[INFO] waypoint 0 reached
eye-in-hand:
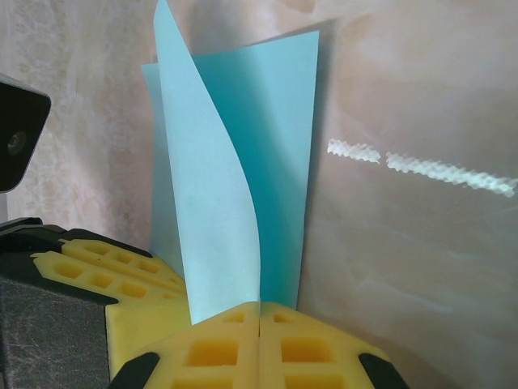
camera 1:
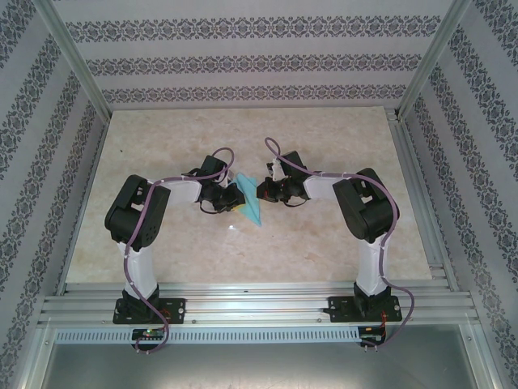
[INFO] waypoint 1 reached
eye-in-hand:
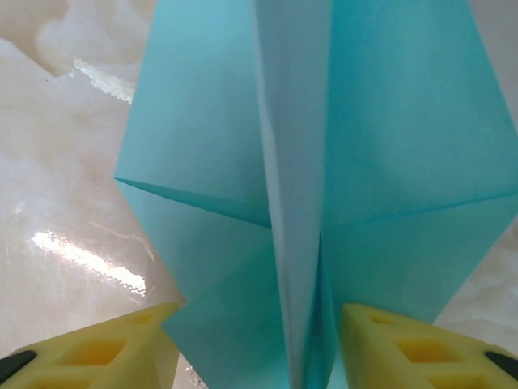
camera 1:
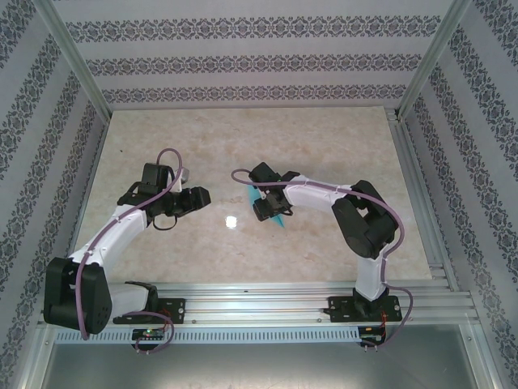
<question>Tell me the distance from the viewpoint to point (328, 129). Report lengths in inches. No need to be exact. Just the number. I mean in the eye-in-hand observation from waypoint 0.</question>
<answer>3</answer>
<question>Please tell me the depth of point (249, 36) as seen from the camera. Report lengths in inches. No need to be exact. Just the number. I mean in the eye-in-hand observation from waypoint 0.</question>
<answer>4</answer>
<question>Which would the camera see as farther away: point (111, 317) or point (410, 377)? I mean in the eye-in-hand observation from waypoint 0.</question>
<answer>point (111, 317)</answer>
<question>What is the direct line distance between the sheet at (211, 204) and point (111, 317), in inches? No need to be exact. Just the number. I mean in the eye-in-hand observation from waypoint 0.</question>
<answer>2</answer>
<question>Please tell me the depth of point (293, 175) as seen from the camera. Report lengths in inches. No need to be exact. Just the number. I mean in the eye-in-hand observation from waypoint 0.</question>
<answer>4</answer>
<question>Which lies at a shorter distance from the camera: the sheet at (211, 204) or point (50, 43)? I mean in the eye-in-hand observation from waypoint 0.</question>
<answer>sheet at (211, 204)</answer>
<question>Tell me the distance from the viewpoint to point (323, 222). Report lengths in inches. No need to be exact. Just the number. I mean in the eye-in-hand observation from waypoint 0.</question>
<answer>3</answer>
